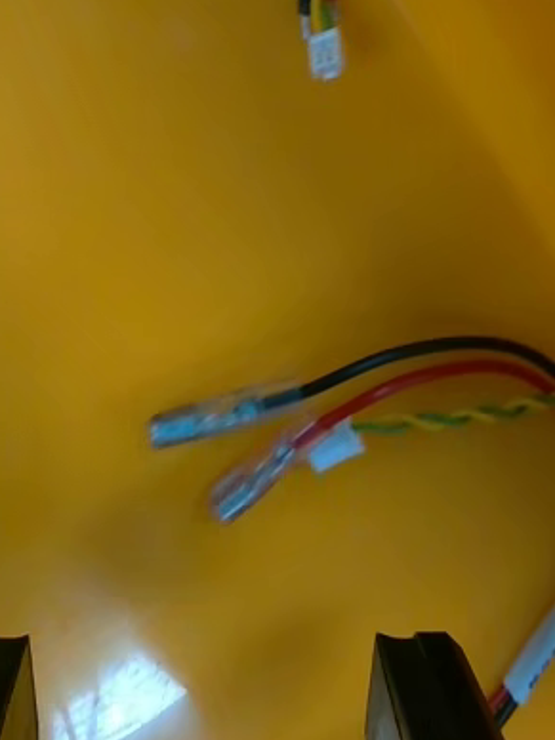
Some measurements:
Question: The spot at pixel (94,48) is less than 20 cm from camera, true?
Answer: yes

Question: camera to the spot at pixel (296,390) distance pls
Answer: about 11.7 cm

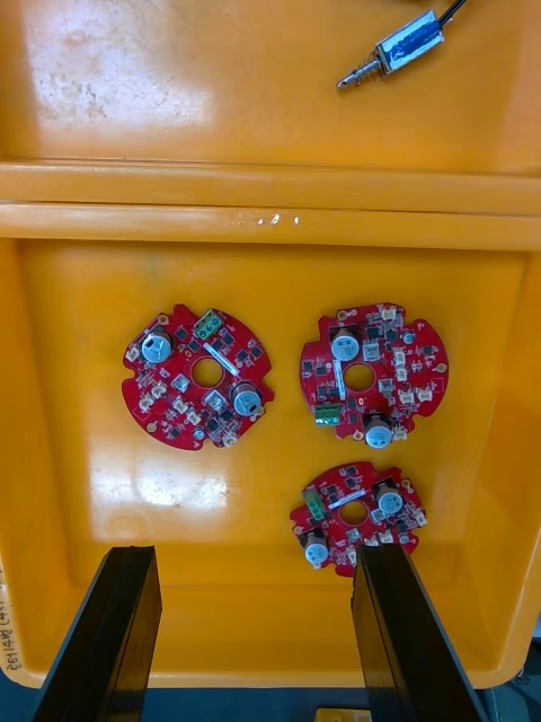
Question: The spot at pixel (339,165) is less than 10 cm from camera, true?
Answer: no

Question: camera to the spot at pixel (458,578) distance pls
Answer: about 34.1 cm

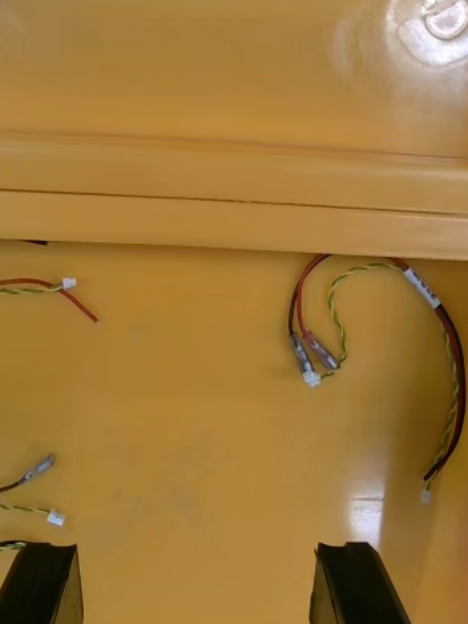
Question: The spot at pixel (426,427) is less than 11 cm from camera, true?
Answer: no

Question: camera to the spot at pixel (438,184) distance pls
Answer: about 17.4 cm

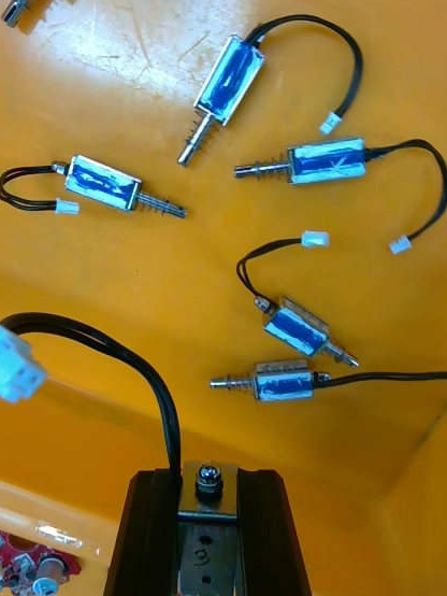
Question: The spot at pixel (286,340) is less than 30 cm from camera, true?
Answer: yes

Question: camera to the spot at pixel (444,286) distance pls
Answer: about 20.1 cm

